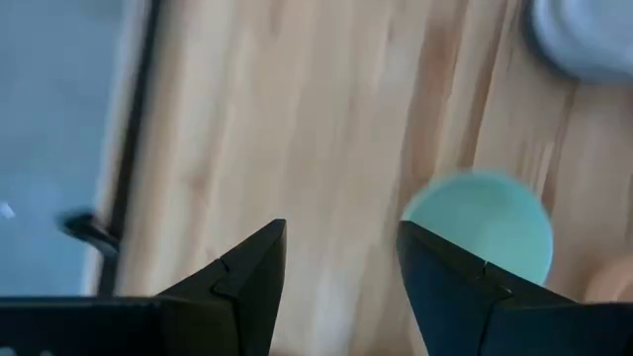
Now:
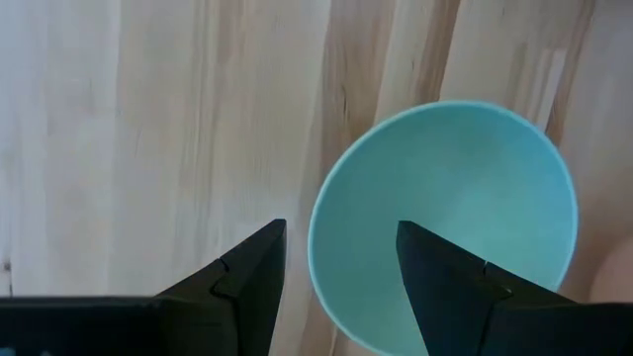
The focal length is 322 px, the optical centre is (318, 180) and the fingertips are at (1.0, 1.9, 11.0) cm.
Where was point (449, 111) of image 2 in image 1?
[475, 180]
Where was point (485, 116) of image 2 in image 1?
[498, 186]
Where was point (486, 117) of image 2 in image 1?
[498, 187]
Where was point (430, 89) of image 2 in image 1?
[466, 165]
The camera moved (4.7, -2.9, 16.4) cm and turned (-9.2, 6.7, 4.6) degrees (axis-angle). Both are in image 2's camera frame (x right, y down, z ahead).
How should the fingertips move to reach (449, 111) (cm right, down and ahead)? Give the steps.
Same point in image 1: (475, 180)
Lens distortion: small, but the shift is too small to rely on once the turn is undone
Depth ~ 17.2 cm
Right of the camera = (x - centre x) * depth / focal length = (449 - 318) * 17.2 / 322 = 7.0 cm
Down from the camera = (y - centre y) * depth / focal length = (111 - 180) * 17.2 / 322 = -3.7 cm
From the fingertips = (right, down, depth) - fingertips = (7.0, -3.7, 17.2) - (1.0, 1.9, 11.0) = (6.0, -5.6, 6.2) cm
Between the fingers? no
